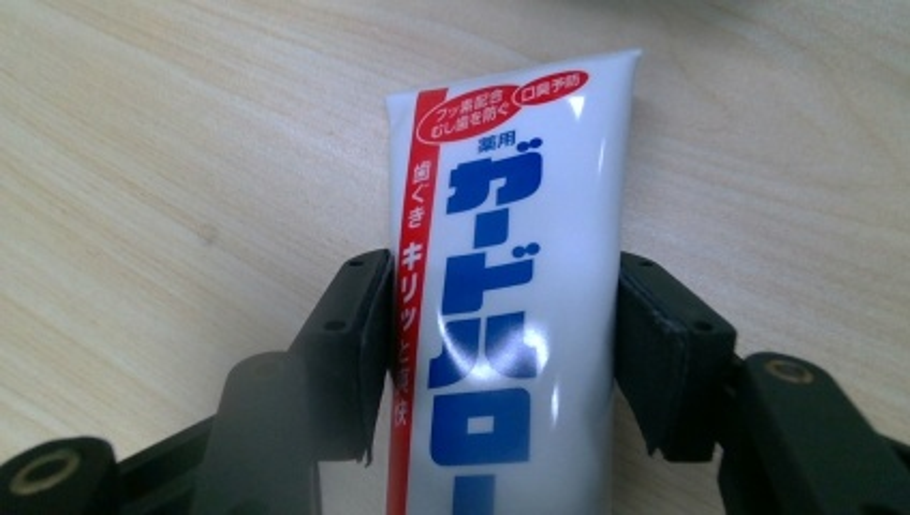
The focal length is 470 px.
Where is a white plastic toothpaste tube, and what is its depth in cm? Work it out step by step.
Location: (509, 140)
Edges: (397, 281), (616, 282)
Span in the image = sqrt((616 - 397)^2 + (282 - 281)^2) = 219 px
Actual span ≈ 3.9 cm
Distance = focal length * actual span / span in the image = 470 * 3.9 / 219 = 8.4 cm
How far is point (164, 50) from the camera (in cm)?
13.9
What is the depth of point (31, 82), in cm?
14.5
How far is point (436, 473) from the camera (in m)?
0.075
